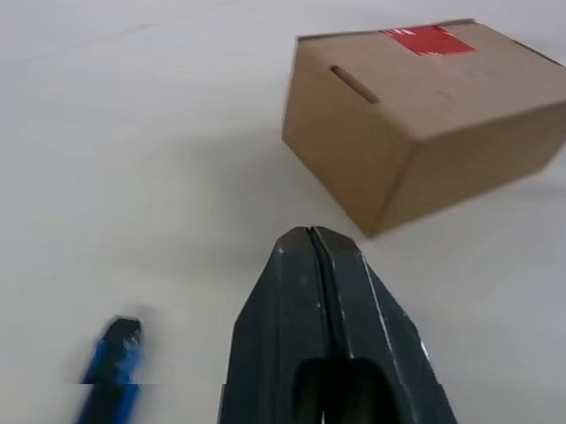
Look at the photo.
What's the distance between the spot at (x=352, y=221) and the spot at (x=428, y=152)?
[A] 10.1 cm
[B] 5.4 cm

[B]

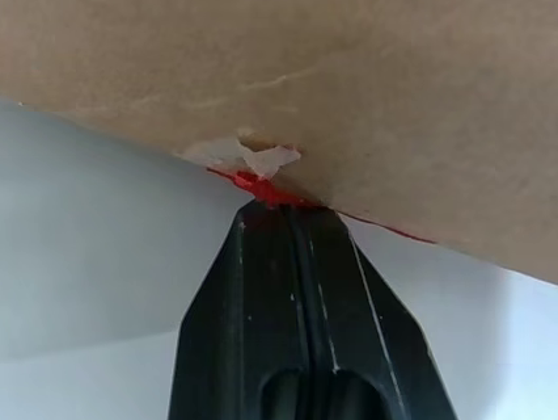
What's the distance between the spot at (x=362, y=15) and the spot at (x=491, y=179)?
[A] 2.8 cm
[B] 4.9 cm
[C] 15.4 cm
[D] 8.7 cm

[A]

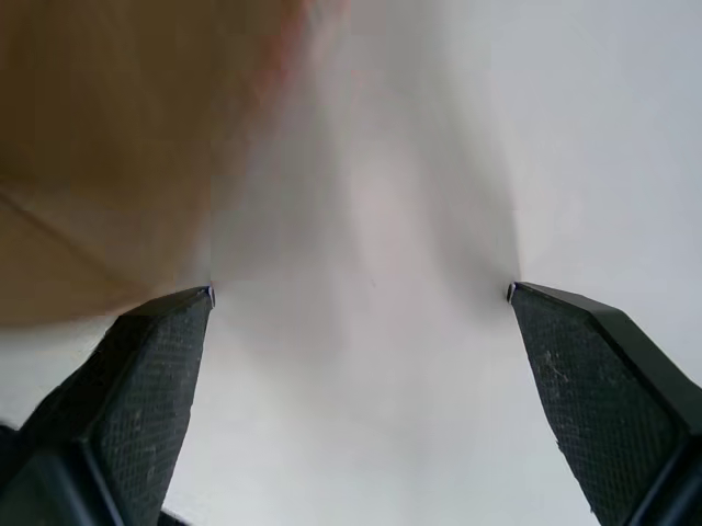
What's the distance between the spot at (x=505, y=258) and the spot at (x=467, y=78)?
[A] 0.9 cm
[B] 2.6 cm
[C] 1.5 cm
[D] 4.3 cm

[D]

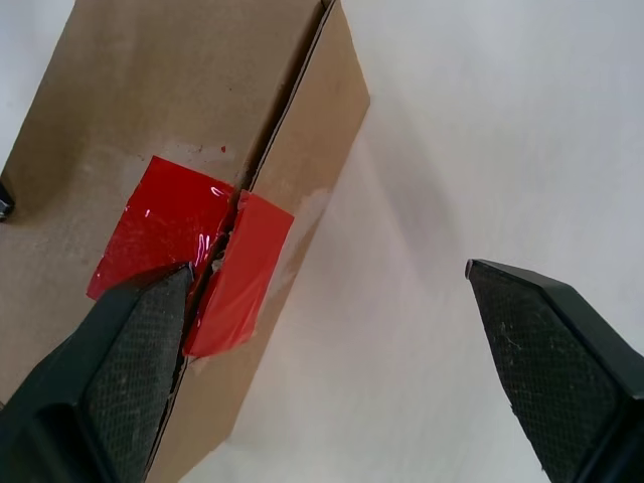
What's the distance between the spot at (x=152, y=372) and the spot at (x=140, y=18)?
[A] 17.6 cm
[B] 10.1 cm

[B]

